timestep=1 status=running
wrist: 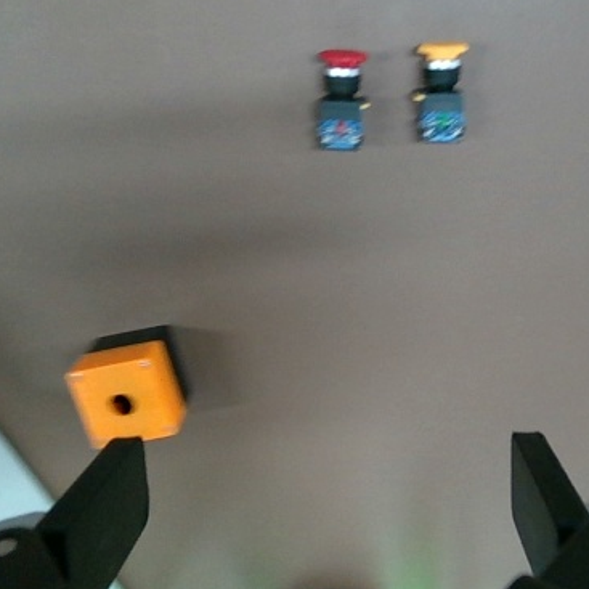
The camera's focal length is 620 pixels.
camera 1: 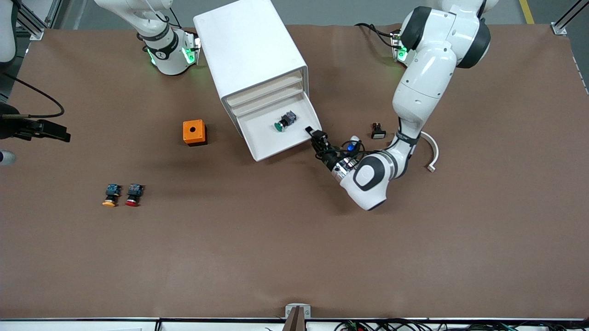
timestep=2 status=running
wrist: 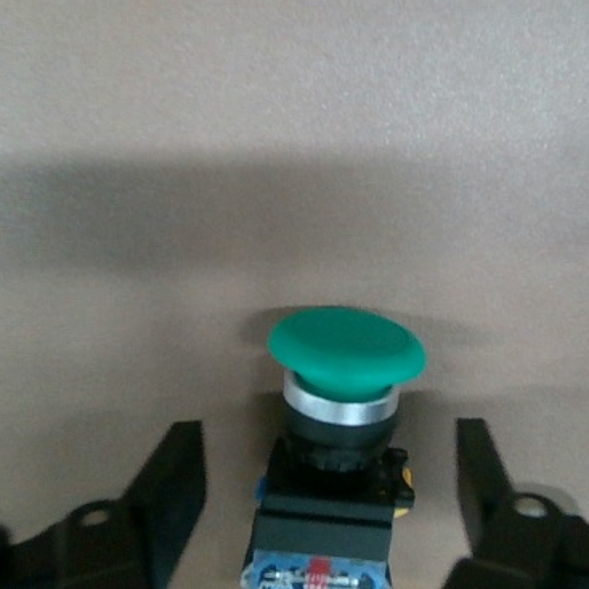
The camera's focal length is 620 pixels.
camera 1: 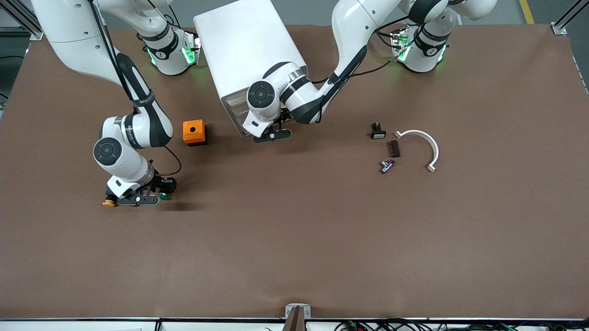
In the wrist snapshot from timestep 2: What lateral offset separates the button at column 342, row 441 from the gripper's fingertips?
0.4 centimeters to the right.
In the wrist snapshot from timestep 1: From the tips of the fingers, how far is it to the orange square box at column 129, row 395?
41.8 centimeters.
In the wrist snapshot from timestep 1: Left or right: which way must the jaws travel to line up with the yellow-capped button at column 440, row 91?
Right.
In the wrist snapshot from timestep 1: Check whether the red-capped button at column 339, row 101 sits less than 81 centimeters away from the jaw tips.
Yes.
